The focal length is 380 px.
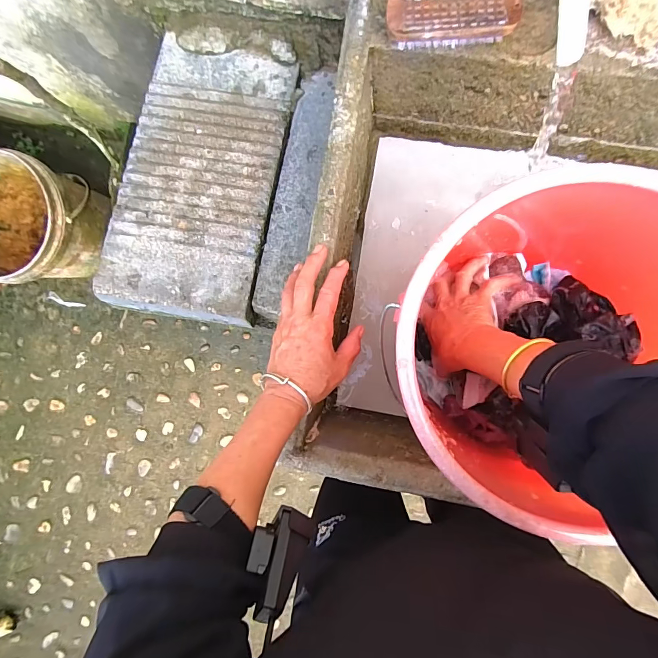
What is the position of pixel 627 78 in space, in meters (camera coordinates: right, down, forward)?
(0.316, -0.265, 0.400)

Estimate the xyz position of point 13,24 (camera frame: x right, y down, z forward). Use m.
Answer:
(-0.540, -0.520, 0.646)

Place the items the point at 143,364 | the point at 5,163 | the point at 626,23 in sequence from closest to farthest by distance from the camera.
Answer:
the point at 626,23 → the point at 5,163 → the point at 143,364

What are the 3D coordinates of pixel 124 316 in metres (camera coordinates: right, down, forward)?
(-0.674, -0.042, 1.249)

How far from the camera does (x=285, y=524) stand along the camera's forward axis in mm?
311

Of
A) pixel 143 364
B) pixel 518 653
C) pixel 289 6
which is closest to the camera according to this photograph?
pixel 518 653

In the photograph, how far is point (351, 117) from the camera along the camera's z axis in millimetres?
419

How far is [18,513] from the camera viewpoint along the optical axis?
4.443ft

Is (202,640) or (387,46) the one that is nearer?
(202,640)

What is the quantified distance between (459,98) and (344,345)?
346 mm

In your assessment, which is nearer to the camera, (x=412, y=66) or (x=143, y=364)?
(x=412, y=66)

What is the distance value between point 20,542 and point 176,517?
163.7 centimetres

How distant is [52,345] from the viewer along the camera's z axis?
1.285 m

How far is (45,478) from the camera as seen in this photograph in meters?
1.326

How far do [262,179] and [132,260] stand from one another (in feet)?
0.684

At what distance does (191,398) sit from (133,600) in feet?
3.561

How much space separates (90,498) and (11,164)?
1079 millimetres

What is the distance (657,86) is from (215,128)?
529mm

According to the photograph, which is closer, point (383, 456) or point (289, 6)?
point (383, 456)

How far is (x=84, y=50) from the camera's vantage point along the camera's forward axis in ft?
2.283

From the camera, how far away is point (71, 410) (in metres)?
1.303

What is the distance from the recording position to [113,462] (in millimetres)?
1299

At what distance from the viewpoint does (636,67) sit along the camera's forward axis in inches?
15.52
